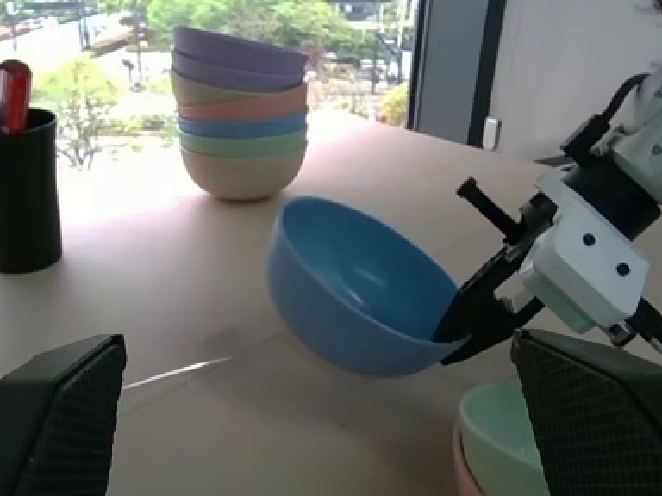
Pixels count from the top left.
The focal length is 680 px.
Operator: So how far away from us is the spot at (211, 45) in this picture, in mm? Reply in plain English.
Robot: The camera sees the spot at (211, 45) at a depth of 616 mm.
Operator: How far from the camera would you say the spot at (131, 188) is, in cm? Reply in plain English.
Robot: In camera coordinates, the spot at (131, 188) has a depth of 67.1 cm.
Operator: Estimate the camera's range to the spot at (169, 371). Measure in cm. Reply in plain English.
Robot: The spot at (169, 371) is at a depth of 40.4 cm.
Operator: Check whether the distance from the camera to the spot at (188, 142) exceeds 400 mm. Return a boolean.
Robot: True
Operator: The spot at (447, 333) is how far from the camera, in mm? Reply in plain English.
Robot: The spot at (447, 333) sits 392 mm from the camera.
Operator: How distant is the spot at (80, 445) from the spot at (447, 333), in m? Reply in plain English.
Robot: The spot at (447, 333) and the spot at (80, 445) sit about 0.331 m from each other.
